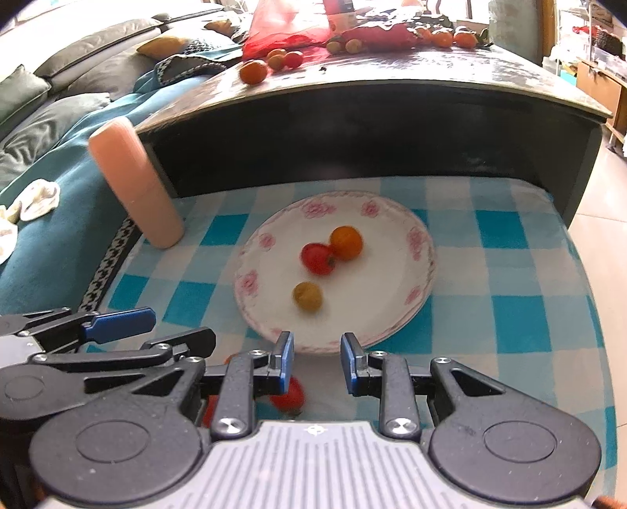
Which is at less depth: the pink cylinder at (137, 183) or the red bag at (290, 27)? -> the pink cylinder
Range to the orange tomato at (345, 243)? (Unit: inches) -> ~10.5 inches
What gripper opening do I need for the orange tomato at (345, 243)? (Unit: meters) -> ~0.031 meters
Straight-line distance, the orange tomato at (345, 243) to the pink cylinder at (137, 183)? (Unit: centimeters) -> ~24.9 centimeters
